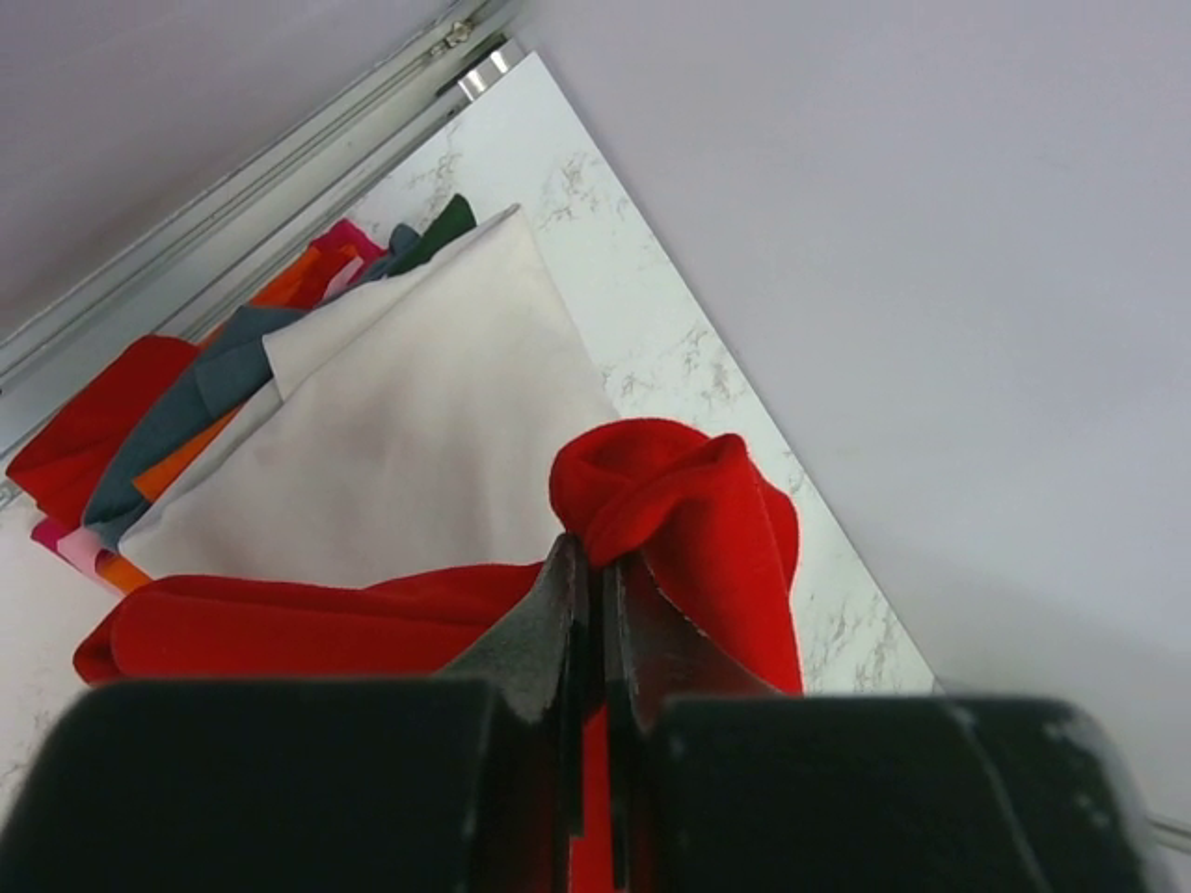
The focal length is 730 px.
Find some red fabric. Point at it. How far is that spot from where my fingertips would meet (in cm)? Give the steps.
Where the fingertips would meet: pixel (597, 540), depth ≈ 14.9 cm
Red fabric: pixel (60, 466), depth ≈ 32.8 cm
Forward = object depth - fingertip depth = 32.8 - 14.9 = 17.9 cm
Right of the fingertips ≈ -24.6 cm
Down from the fingertips ≈ -1.1 cm
Distance = sqrt(forward^2 + right^2 + down^2) = sqrt(17.9^2 + (-24.6)^2 + (-1.1)^2) = 30.4 cm
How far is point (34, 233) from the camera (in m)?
0.325
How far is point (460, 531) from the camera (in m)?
0.344
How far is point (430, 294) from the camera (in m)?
0.331
